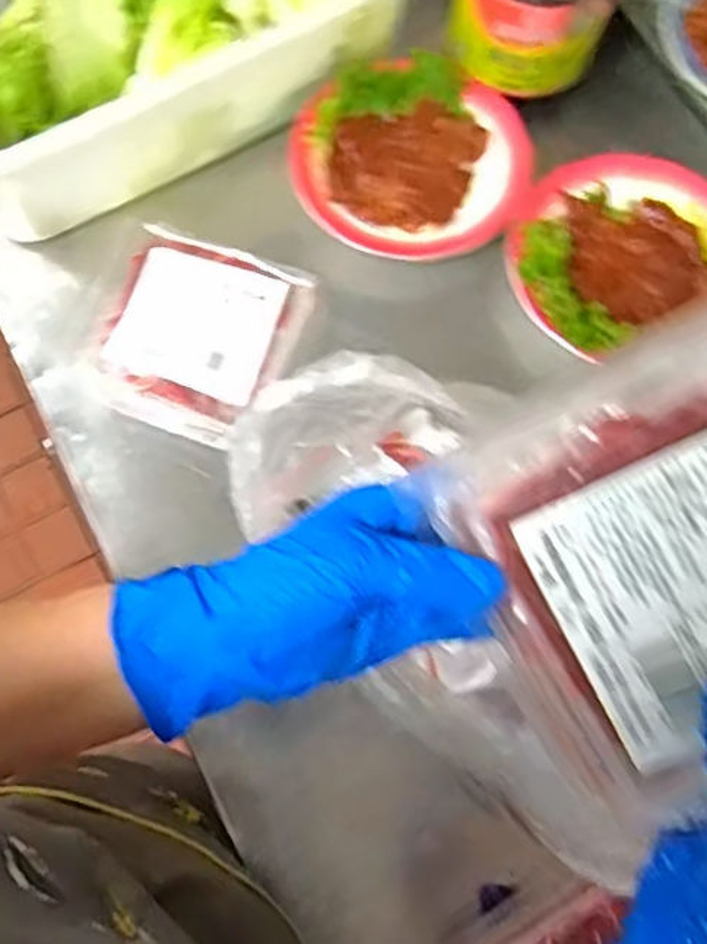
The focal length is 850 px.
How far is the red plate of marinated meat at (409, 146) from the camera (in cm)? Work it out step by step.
Edge pixels: (287, 160), (535, 160)
Physical size ≈ 18.1 cm
Size in pixels = 535 - 287 = 248 px
Depth = focal length · physical size / size in pixels = 850 · 18.1 / 248 = 62.0 cm
